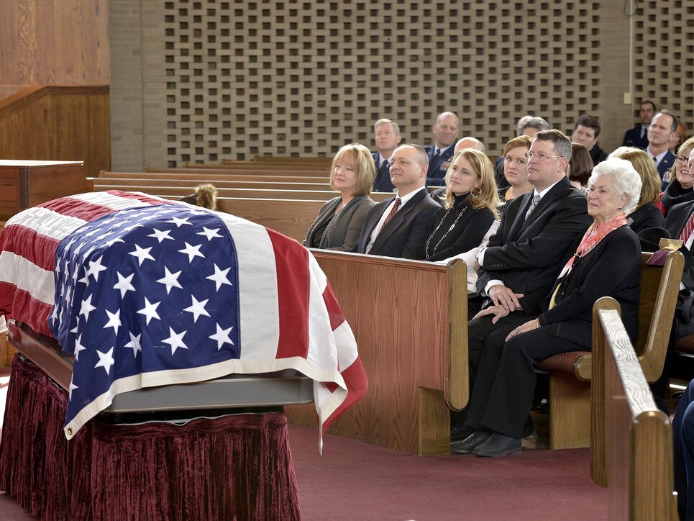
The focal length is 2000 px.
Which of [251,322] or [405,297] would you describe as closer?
[251,322]

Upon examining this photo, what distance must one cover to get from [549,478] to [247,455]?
7.17 ft

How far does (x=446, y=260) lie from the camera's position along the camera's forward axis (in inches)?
359

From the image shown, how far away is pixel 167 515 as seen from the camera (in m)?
6.02

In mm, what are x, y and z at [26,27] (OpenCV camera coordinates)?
(-3078, -2237, 19265)

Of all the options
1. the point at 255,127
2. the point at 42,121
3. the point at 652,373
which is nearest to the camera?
the point at 652,373

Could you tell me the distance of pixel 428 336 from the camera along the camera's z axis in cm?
858

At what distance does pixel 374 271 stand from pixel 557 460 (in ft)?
4.04

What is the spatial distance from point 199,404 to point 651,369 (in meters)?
3.04

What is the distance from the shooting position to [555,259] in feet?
30.4

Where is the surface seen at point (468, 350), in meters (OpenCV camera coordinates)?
(0.54, 0.40, 8.90)

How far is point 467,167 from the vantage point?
32.5ft

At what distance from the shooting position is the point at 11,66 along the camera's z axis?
63.5 ft

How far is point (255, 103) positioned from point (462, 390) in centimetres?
1556

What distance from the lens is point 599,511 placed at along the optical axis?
23.6 feet

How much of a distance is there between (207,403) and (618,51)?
1870 cm

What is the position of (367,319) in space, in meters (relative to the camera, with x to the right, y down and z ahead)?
(0.09, 0.27, 9.20)

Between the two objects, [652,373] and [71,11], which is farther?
[71,11]

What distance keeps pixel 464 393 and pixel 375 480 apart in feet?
2.07

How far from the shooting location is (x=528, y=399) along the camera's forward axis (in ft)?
28.6

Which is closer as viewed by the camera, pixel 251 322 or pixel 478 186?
pixel 251 322

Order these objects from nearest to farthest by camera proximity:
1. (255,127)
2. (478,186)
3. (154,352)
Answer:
(154,352)
(478,186)
(255,127)

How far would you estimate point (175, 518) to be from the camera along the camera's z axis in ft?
19.9
